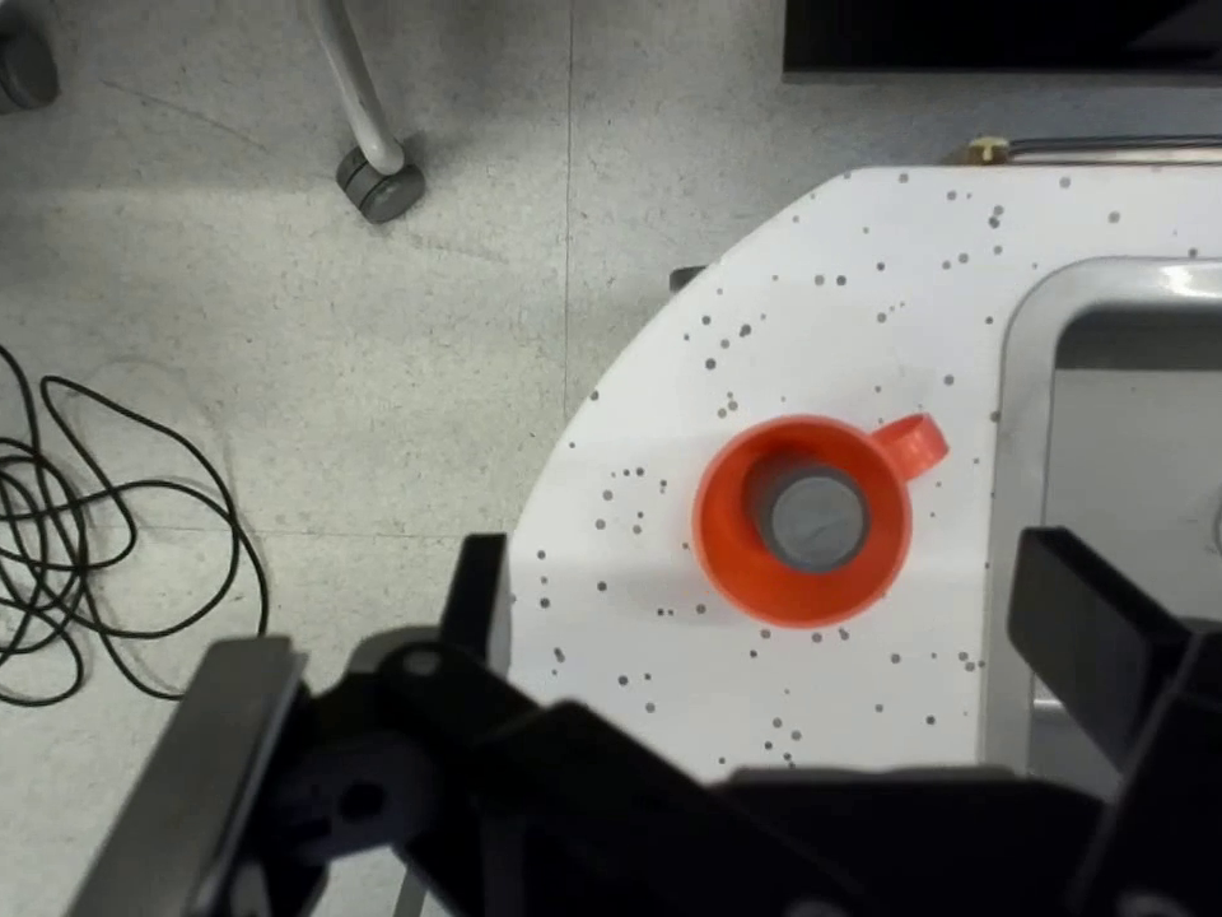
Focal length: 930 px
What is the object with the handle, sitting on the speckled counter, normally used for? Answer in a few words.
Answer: Holding drinks
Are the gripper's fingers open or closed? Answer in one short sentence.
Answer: The gripper is open.
The orange-red cup located at [810, 599]: how wide?
Answer: 58 millimeters
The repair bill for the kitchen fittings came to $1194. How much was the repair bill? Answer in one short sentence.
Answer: The repair bill was $1194.
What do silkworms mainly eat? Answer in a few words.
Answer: Mulberry leaves
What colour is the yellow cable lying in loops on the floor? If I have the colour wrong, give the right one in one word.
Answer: Black
